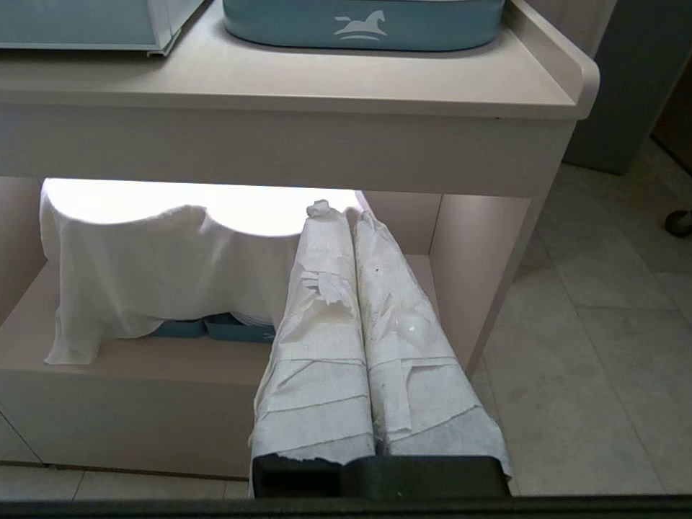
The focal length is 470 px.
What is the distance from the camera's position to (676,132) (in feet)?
7.01

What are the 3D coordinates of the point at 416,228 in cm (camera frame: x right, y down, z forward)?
(14.4, -6.6, 99.5)

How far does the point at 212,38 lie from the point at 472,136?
31.6 centimetres

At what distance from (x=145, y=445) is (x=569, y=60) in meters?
0.95

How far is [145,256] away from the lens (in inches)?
27.75

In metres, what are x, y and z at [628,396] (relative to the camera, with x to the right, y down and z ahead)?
(0.727, 0.354, 1.266)

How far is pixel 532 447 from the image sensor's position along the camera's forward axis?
1.13 meters

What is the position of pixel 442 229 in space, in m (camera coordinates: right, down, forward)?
(0.183, -0.058, 0.922)

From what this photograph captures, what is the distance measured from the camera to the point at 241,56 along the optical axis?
50.2cm

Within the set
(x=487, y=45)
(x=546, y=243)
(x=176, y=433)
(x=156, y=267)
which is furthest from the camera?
(x=546, y=243)

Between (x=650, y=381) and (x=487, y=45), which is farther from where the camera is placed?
(x=650, y=381)

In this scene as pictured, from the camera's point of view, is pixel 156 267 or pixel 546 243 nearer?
pixel 156 267

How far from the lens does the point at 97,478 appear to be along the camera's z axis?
996 millimetres

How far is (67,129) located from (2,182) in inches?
18.97

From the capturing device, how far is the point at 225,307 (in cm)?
76.5

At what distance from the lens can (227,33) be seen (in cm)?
54.7

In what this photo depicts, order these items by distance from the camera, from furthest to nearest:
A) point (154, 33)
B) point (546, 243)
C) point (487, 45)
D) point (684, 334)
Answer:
point (546, 243)
point (684, 334)
point (487, 45)
point (154, 33)

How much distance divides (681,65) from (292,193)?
173.1 cm

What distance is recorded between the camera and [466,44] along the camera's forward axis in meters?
0.54

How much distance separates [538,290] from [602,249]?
0.34m

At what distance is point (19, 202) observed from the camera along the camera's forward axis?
0.84 m

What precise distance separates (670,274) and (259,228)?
58.99 inches

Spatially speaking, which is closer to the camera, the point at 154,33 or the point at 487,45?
the point at 154,33
